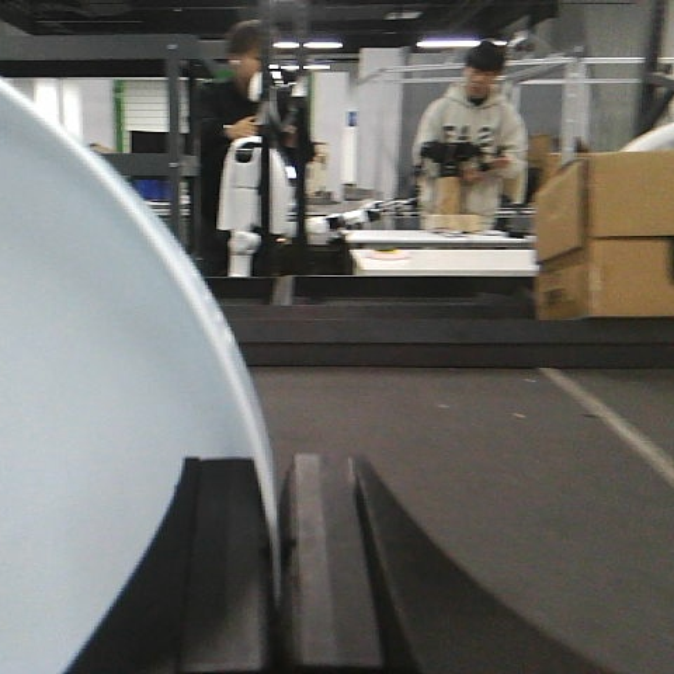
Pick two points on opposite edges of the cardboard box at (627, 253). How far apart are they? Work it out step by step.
Actual span: about 27.4 cm
Edges: (626, 153), (629, 315)
Span in pixels = sqrt((629 - 626)^2 + (315 - 153)^2) = 162 px
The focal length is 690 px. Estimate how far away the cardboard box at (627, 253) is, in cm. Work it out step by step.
Depth = focal length * actual span / span in pixels = 690 * 27.4 / 162 = 116.7 cm
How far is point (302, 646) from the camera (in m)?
0.076
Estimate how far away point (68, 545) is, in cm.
14.1
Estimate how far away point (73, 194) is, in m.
0.126
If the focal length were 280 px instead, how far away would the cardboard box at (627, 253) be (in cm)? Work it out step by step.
Depth = focal length * actual span / span in pixels = 280 * 27.4 / 162 = 47.4 cm
